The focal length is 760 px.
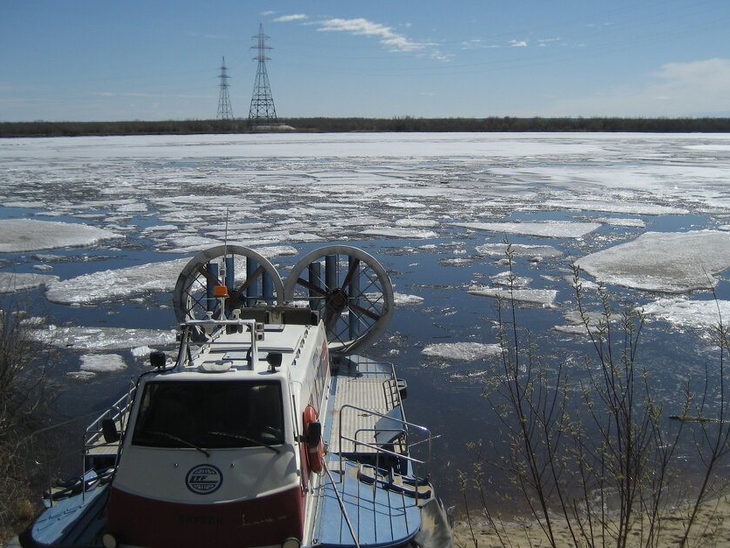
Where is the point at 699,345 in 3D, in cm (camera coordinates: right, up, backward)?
(471, -100, -1064)

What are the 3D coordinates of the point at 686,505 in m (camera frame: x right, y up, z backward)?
(3.00, -2.16, -7.03)

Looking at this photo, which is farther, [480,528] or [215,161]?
[215,161]

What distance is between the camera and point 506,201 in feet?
80.2

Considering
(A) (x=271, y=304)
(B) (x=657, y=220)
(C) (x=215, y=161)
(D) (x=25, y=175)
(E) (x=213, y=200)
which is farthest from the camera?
(C) (x=215, y=161)

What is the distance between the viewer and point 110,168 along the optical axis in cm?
3529

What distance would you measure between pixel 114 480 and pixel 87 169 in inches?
1282

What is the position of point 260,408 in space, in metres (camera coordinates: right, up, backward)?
(-0.68, -0.87, -4.96)

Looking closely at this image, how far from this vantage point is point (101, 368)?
1010 centimetres

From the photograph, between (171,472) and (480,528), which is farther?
(480,528)

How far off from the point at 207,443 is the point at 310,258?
16.4ft

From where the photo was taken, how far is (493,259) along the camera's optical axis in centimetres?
1633

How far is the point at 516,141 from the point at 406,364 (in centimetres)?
5174

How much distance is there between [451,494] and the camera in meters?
7.32

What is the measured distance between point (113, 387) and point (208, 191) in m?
17.6

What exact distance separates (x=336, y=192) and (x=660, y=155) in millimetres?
23943

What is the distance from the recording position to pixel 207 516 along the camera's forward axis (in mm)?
4853

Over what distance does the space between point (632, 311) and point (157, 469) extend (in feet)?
10.5

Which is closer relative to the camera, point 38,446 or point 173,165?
point 38,446

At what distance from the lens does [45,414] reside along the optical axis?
8.72 m

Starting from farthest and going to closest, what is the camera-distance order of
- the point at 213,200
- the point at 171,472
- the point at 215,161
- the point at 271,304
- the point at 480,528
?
the point at 215,161 → the point at 213,200 → the point at 271,304 → the point at 480,528 → the point at 171,472

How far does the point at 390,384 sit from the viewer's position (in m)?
8.59

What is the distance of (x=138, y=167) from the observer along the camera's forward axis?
35636 mm
